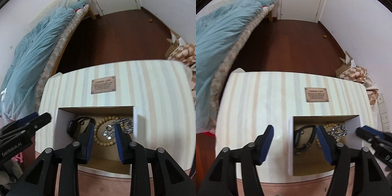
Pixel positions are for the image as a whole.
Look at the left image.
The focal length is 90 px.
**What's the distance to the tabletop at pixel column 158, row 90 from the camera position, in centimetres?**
Roughly 19.7 cm

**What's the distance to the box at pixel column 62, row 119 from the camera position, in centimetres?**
Roughly 22.0 cm

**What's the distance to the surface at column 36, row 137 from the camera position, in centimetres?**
Roughly 32.2 cm

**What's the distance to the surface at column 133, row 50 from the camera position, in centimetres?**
Roughly 80.6 cm

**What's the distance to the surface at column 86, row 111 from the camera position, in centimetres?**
Roughly 20.9 cm

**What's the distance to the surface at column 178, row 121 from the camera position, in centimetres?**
Roughly 15.1 cm

